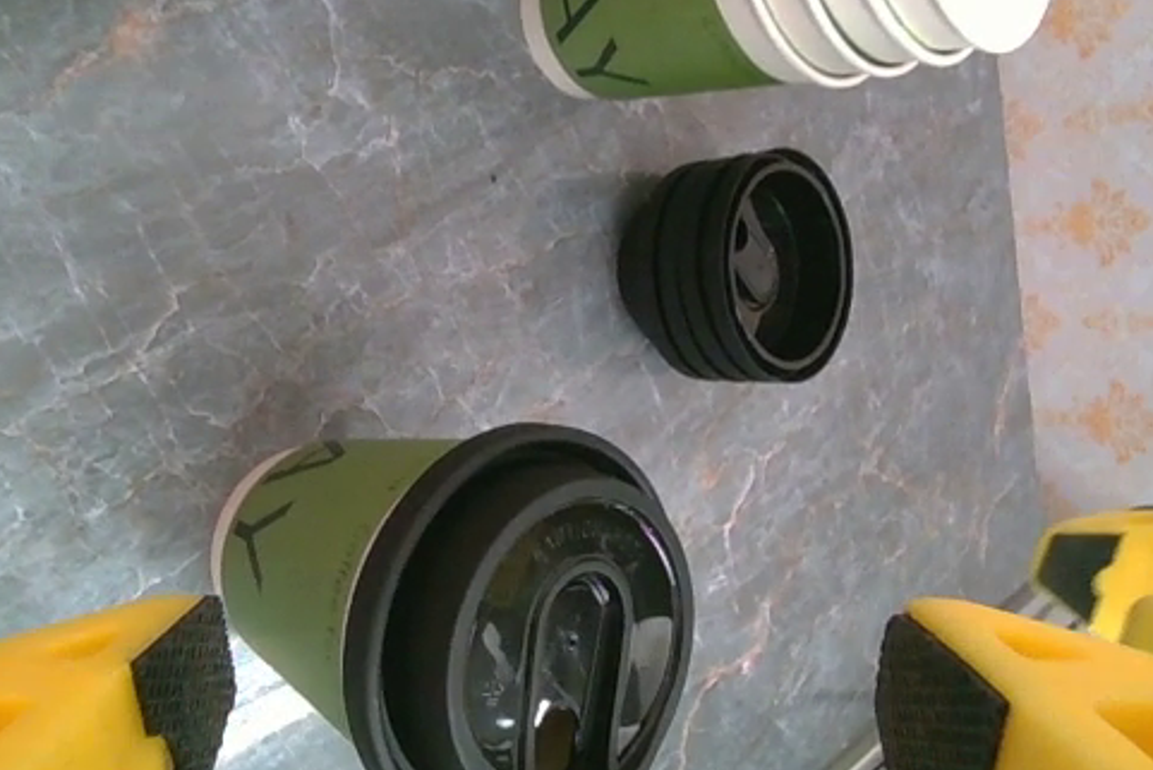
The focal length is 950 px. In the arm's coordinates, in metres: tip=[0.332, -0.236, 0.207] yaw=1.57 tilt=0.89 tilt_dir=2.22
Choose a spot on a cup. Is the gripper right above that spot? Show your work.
Cup: pixel (327, 540)
Spot straight below the gripper: (22, 458)
Error right in the image ≈ 0.040 m
Error up in the image ≈ -0.014 m
Image right, in the arm's axes = (cos(yaw), sin(yaw)) = (cos(1.57), sin(1.57)) = (0.001, 1.000)
Image up, in the arm's axes = (-sin(yaw), cos(yaw)) = (-1.000, 0.001)
Move = error right × image right + error up × image up = 0.040 × (0.001, 1.000) + (-0.014) × (-1.000, 0.001) = (0.014, 0.040) m
Target = tip + move = (0.332, -0.236) + (0.014, 0.040) = (0.346, -0.196) m
Length of the move = √(0.014² + 0.040²) = 0.042 m
Lined up (within 0.02 m)? 0.042 ≥ 0.02, so no
